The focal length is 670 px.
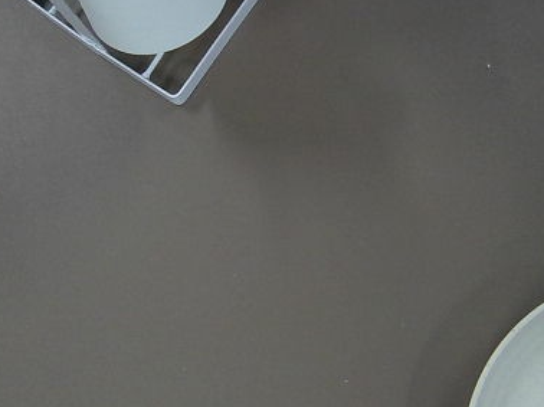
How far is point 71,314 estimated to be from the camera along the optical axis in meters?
0.404

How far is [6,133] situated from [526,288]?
333 millimetres

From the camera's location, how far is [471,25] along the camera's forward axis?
1.351 ft

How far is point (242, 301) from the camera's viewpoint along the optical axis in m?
0.394

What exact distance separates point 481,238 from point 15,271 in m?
0.282

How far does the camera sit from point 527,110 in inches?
15.67

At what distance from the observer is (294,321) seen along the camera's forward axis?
0.389 m

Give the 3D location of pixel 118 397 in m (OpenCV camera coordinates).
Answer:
(-0.090, 0.115, 0.391)

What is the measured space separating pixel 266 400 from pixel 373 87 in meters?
0.197

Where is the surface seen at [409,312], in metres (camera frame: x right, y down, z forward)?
(0.078, 0.063, 0.383)

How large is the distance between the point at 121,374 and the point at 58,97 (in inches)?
7.17

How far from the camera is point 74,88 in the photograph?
1.421 feet

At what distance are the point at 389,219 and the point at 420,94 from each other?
0.259ft

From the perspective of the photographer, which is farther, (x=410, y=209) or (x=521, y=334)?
(x=410, y=209)

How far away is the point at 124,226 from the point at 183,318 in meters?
0.068

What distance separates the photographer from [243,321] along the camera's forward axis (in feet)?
1.285

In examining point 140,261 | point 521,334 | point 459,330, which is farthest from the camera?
point 140,261

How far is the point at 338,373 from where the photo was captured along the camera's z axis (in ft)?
1.248

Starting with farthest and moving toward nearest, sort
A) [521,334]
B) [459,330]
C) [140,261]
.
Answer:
[140,261] > [459,330] > [521,334]

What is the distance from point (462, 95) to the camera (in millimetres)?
404

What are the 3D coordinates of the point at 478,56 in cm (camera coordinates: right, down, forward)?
(12.4, -8.8, 40.7)
